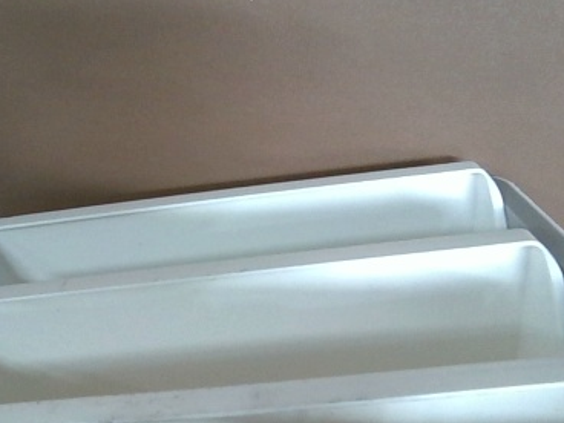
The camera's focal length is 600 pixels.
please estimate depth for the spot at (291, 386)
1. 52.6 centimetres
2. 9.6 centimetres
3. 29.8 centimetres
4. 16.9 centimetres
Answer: 4
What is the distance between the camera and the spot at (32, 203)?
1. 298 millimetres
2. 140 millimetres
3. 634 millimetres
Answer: 1
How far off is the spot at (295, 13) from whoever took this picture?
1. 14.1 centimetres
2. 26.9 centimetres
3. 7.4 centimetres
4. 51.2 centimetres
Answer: 2
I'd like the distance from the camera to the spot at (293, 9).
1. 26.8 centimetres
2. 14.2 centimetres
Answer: 1
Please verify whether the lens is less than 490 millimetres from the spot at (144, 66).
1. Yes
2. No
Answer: 1
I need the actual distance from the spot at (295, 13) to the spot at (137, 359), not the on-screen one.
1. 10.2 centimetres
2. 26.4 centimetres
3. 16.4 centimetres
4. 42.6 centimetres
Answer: 3
